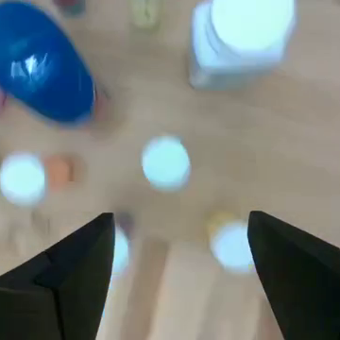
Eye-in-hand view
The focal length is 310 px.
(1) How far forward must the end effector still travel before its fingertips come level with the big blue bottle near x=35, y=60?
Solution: 4.5 centimeters
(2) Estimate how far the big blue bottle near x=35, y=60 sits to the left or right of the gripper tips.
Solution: 6.2 centimeters to the left
